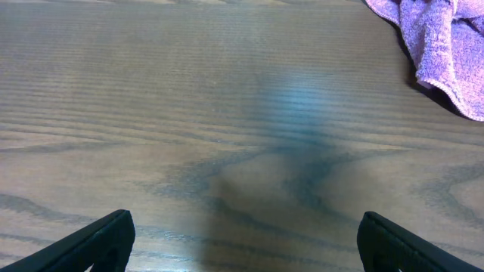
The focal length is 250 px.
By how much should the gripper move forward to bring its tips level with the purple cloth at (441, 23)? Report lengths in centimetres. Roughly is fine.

19

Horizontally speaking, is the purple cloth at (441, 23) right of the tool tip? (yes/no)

yes

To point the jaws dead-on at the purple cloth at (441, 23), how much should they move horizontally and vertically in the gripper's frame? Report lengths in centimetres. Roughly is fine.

right: 19, up: 7

